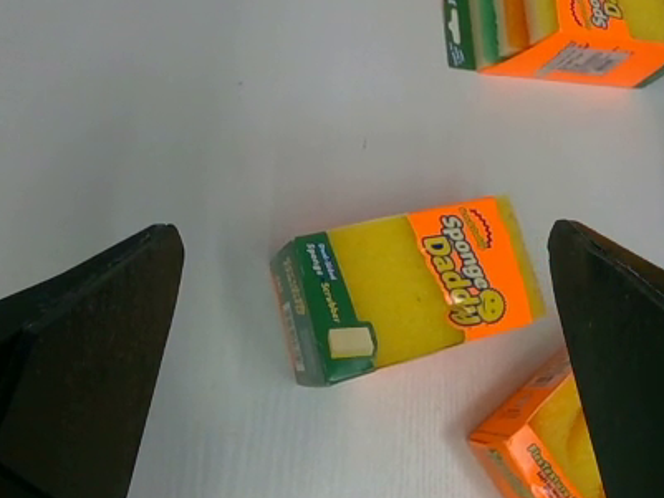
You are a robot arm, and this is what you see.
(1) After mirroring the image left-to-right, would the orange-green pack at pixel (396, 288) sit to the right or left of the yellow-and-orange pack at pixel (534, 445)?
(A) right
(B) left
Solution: A
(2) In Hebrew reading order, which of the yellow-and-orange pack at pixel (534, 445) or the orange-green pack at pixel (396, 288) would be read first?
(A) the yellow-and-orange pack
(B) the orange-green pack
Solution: A
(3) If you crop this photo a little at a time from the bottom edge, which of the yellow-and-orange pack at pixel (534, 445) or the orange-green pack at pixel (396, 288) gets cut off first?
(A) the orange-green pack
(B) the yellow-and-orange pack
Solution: B
